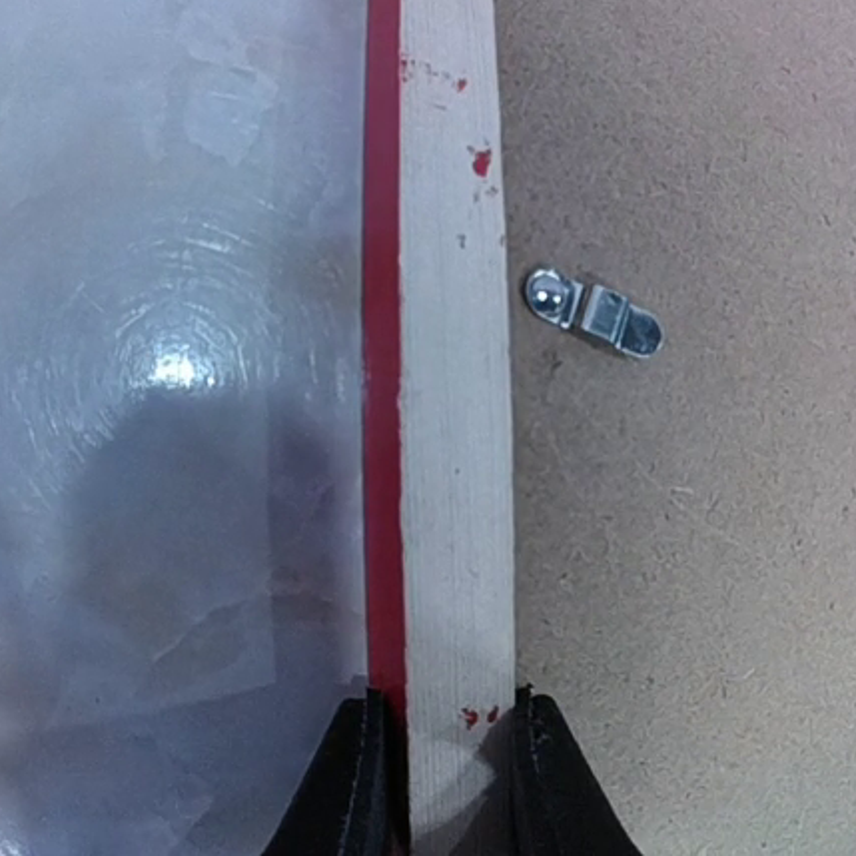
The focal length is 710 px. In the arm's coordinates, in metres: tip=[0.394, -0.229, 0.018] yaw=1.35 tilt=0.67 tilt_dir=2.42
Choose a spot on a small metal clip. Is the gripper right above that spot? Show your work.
Small metal clip: at (613, 318)
Going straight down, the gripper lands at: (443, 727)
Offset right in the picture ≈ 0.035 m
Offset up in the picture ≈ 0.063 m
Picture right, in the arm's axes = (cos(yaw), sin(yaw)) = (cos(1.35), sin(1.35)) = (0.219, 0.976)
Picture up, in the arm's axes = (-sin(yaw), cos(yaw)) = (-0.976, 0.219)
Move = offset right · picture right + offset up · picture up = 0.035 · (0.219, 0.976) + 0.063 · (-0.976, 0.219) = (-0.054, 0.048) m
Goal = tip + move = (0.394, -0.229) + (-0.054, 0.048) = (0.340, -0.181) m
Distance to move = √((-0.054)² + 0.048²) = 0.072 m
Lined up (within 0.02 m)? 0.072 ≥ 0.02, so no
